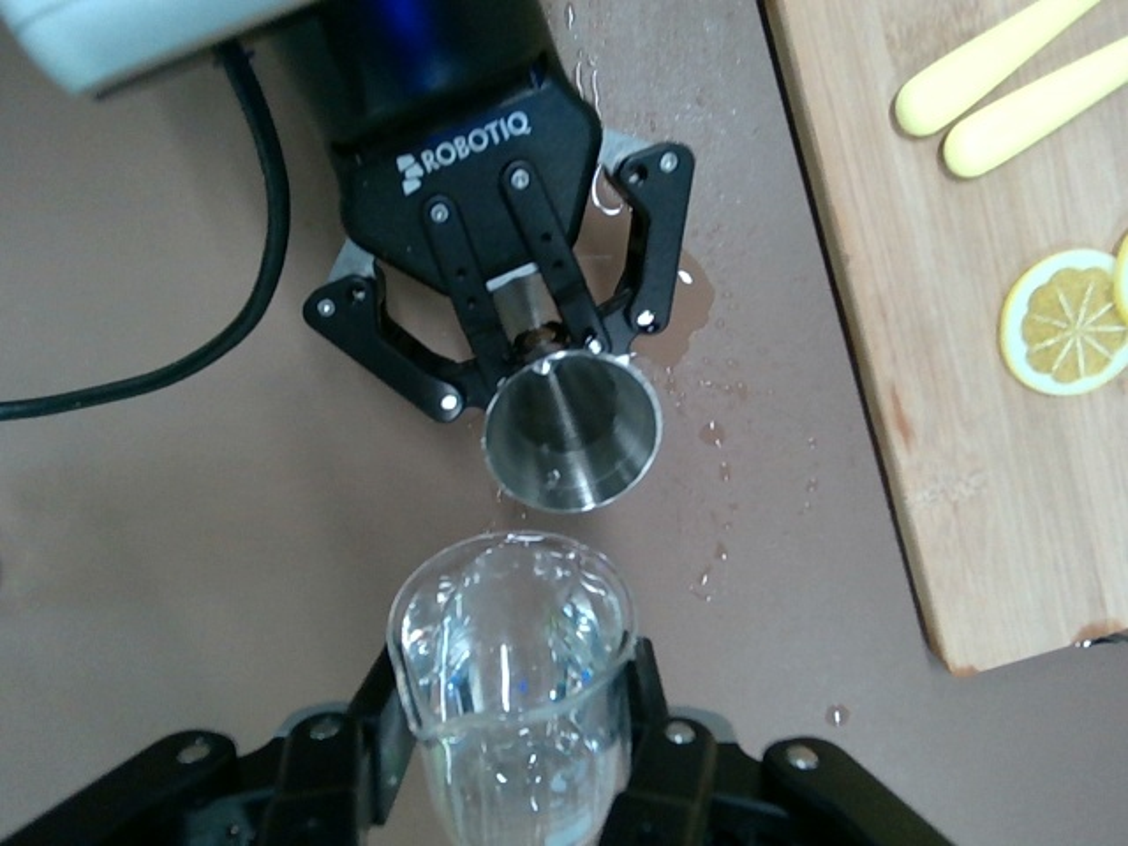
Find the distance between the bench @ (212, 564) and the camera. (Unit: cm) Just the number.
33

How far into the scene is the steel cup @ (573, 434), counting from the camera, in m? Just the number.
0.18

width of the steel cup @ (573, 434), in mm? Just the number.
45

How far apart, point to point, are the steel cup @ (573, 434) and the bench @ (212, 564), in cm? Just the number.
23

